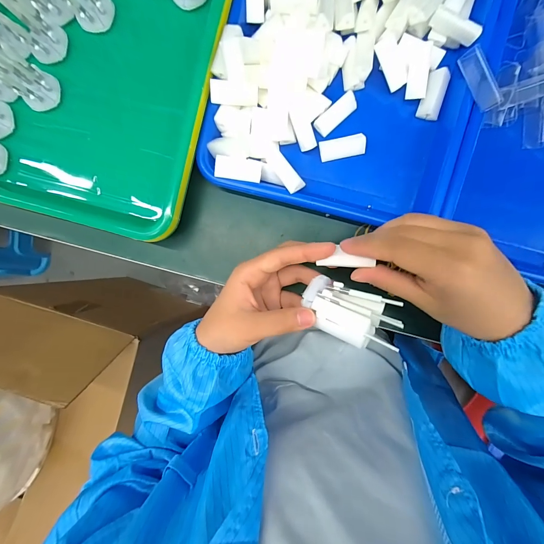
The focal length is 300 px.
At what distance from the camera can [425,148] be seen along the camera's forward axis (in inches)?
12.25

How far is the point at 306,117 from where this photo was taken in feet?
0.988

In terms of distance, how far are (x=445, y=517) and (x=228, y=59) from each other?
38.5 centimetres

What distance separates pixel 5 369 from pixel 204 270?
350 millimetres

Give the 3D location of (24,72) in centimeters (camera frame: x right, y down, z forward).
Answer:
(-23.5, -19.0, 28.2)

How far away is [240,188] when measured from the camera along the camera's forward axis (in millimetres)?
302

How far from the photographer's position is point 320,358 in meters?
0.380

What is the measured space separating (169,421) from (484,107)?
422 millimetres

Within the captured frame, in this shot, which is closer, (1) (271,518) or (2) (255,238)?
(1) (271,518)

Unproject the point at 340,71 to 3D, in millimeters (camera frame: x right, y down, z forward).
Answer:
(71, -207, 307)

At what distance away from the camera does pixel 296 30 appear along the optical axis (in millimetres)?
274

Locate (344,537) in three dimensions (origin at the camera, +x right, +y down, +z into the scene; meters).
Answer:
(0.046, 0.169, 0.189)

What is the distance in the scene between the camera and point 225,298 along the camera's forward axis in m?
0.253

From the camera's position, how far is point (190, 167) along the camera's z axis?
29.6 centimetres

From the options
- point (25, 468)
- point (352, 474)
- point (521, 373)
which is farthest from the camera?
point (25, 468)

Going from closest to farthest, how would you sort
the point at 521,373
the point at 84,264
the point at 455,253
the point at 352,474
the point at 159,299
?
1. the point at 455,253
2. the point at 521,373
3. the point at 352,474
4. the point at 159,299
5. the point at 84,264

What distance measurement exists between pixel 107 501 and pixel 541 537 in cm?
31.9

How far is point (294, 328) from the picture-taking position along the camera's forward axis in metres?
0.226

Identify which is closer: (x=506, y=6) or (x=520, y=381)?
(x=520, y=381)

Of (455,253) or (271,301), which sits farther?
(271,301)

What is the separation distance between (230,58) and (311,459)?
35.0 centimetres

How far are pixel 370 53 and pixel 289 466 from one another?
37.4 cm

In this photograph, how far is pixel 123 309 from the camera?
0.703 m
